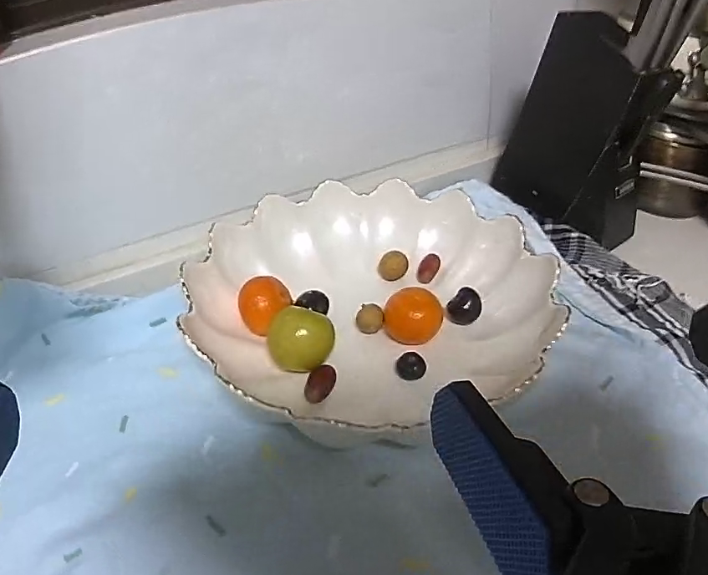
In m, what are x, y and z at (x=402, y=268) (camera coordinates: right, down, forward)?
(0.043, -0.016, 0.454)

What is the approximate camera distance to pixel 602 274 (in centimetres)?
46.4

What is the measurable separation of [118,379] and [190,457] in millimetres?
98

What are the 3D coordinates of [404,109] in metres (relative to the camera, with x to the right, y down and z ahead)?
(0.056, -0.177, 0.501)

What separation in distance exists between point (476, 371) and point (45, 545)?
1.007 feet

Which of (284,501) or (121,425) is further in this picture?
(121,425)

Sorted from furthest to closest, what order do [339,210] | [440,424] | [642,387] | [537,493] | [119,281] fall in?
[339,210]
[119,281]
[642,387]
[440,424]
[537,493]

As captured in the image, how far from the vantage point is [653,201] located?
556 mm

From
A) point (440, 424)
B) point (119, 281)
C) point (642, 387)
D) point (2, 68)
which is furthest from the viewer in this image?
point (119, 281)

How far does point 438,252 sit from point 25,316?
1.190 ft

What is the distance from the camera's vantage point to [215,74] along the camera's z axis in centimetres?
37.5

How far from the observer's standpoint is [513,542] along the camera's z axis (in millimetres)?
82

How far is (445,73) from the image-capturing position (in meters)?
0.51

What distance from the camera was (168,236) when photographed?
42.9 centimetres

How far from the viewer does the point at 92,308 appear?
0.39 m

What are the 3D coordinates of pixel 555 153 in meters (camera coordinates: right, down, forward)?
(0.214, -0.129, 0.490)

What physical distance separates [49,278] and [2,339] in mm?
69

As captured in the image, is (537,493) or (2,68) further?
(2,68)

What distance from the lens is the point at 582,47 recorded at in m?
0.41

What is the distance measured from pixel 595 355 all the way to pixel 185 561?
1.066 feet

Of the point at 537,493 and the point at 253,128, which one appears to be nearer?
the point at 537,493

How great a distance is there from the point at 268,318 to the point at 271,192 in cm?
14.4

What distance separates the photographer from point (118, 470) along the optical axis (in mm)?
296
